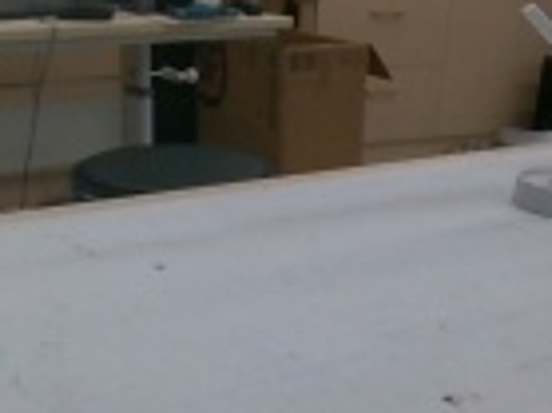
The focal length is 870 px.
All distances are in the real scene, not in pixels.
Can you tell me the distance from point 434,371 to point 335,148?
2085 mm

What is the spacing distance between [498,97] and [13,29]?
224.7cm

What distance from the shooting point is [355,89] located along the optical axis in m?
2.349

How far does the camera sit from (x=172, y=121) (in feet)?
7.840

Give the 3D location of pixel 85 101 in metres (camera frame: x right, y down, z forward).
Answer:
(-0.436, -0.237, 1.989)

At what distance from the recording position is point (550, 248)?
43.3cm

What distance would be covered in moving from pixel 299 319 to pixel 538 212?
21.3 centimetres

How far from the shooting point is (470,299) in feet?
1.192

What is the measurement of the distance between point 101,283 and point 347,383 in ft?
0.415

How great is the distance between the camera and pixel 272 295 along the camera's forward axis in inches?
14.05

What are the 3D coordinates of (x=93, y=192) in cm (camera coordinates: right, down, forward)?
(-26.2, -1.8, 123.5)

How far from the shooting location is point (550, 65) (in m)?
3.336

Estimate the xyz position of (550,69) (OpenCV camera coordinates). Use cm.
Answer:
(102.4, -50.5, 333.5)

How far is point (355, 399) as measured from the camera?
27.6cm

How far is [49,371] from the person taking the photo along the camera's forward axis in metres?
0.284

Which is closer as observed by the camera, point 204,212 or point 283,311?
point 283,311

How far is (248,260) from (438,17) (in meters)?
2.784

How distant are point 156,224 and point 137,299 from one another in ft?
0.332

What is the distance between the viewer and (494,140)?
3351 mm
